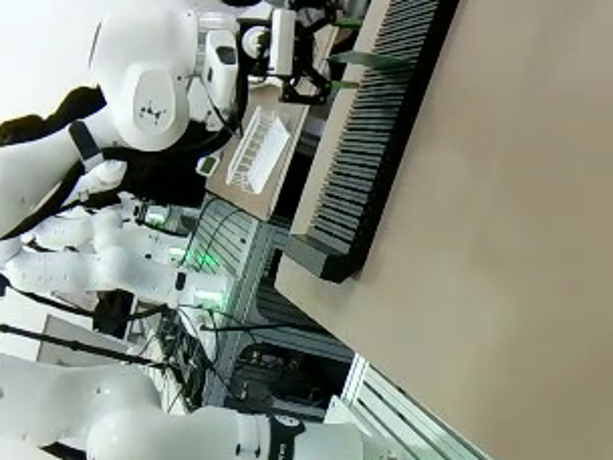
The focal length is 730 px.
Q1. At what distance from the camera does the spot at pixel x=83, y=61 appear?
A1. Its depth is about 505.1 cm.

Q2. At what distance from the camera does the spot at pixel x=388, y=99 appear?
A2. Its depth is about 89.8 cm.

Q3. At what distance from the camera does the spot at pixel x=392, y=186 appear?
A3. Its depth is about 85.9 cm.

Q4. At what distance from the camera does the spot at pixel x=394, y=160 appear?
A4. Its depth is about 85.9 cm.

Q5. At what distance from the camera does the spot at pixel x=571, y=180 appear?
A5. Its depth is about 54.0 cm.

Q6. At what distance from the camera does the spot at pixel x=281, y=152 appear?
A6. Its depth is about 200.7 cm.

